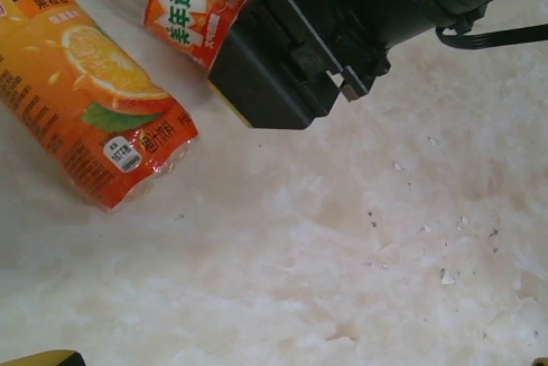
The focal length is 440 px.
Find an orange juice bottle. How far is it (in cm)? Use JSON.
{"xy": [74, 78], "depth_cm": 18.0}
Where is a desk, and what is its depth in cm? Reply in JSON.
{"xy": [400, 280], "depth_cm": 32.6}
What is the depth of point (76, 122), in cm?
18.1
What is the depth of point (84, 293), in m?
0.219
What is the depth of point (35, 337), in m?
0.205
